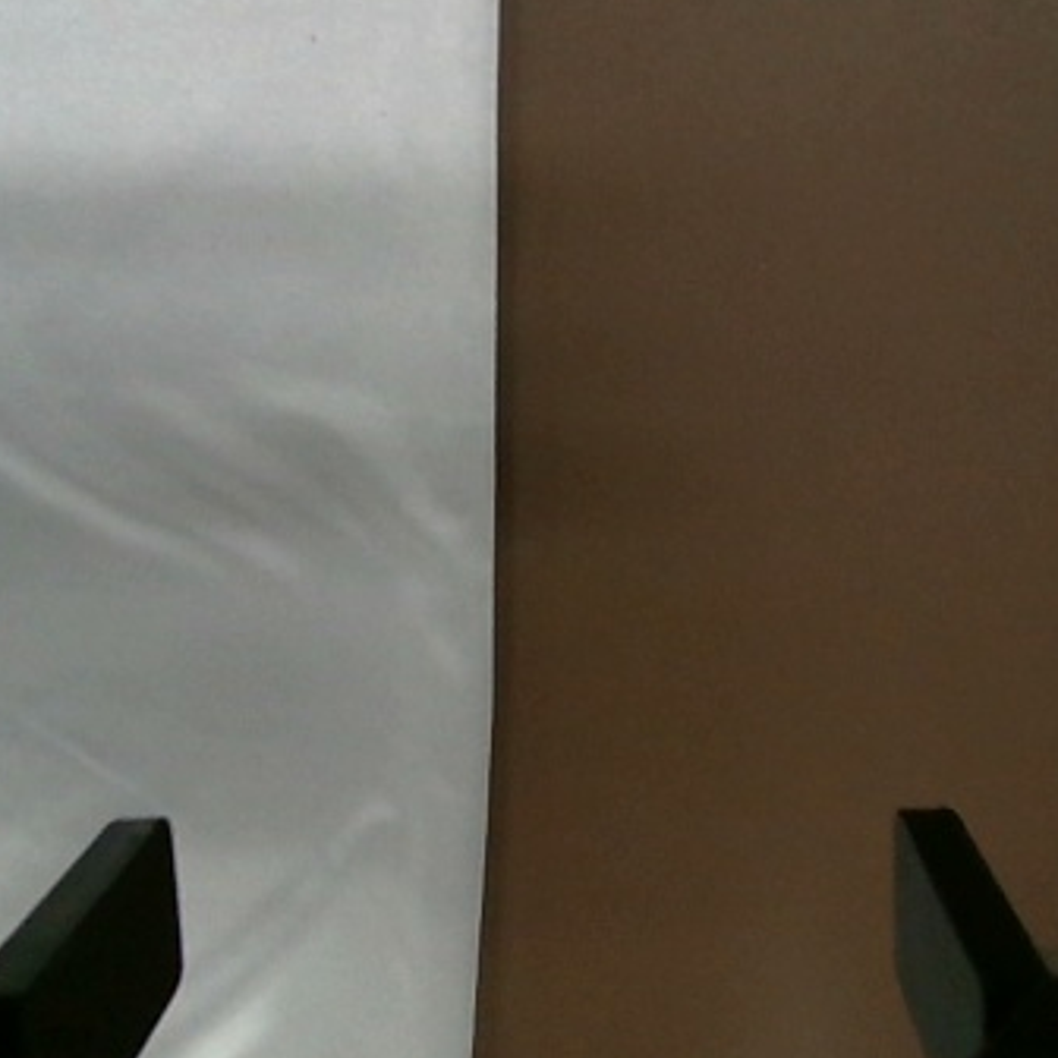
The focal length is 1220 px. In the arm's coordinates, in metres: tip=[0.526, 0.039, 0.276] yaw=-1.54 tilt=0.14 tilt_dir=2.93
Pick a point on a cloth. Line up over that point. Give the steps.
Cloth: at (14, 256)
Where the gripper would land: (609, 357)
Gap right in the picture ~ -0.210 m
Gap up in the picture ~ 0.038 m
Picture right, in the arm's axes = (cos(yaw), sin(yaw)) = (cos(-1.54), sin(-1.54)) = (0.031, -1.000)
Picture up, in the arm's axes = (-sin(yaw), cos(yaw)) = (1.000, 0.031)
Move = gap right * picture right + gap up * picture up = -0.210 * (0.031, -1.000) + 0.038 * (1.000, 0.031) = (0.031, 0.211) m
Target = tip + move = (0.526, 0.039) + (0.031, 0.211) = (0.557, 0.250) m
Length of the move = sqrt(0.031**2 + 0.211**2) = 0.213 m
Lined up to begin with (within 0.02 m)? 0.213 >= 0.02, so no
